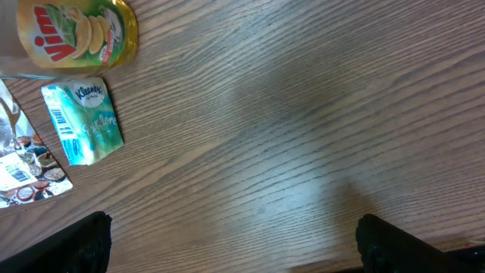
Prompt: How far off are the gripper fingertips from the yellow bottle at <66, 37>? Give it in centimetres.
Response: around 15.6 centimetres

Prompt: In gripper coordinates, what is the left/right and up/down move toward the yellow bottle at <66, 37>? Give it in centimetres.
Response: 11.0 centimetres to the left; 6.3 centimetres up

